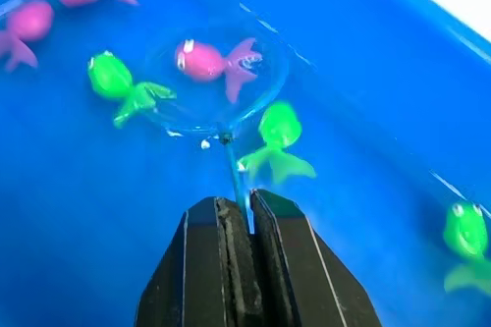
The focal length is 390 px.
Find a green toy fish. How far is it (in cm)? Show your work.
Position in the image: (279, 129)
Edge pixels: (261, 119), (280, 182)
Size in pixels = sqrt((280 - 261)^2 + (182 - 119)^2) = 66 px
True size ≈ 2.7 cm
Distance from the camera = focal length * true size / size in pixels = 390 * 2.7 / 66 = 16.0 cm
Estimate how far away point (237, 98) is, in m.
0.168
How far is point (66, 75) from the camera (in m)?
0.168
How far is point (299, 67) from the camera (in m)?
0.178
